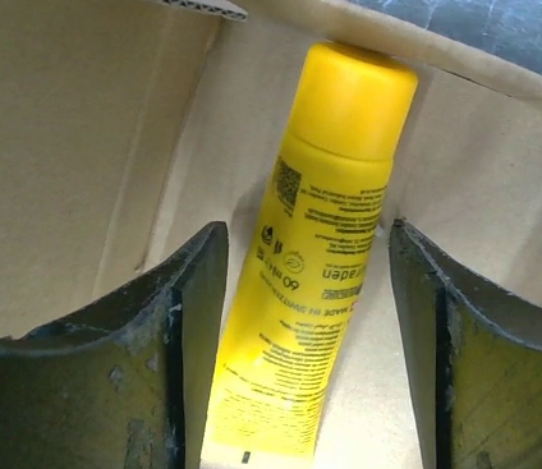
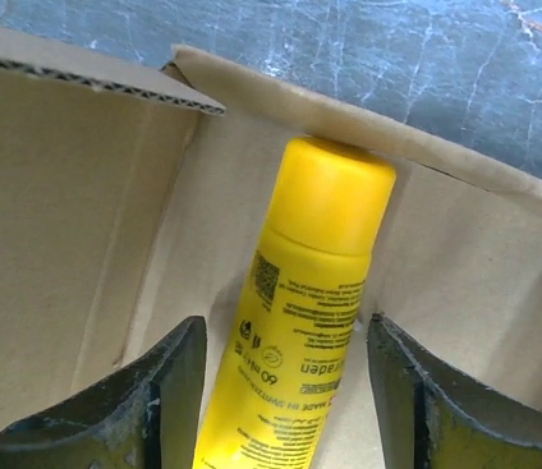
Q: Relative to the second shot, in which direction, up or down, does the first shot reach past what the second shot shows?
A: down
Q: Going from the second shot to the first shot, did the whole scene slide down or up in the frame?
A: up
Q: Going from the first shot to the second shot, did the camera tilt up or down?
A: up
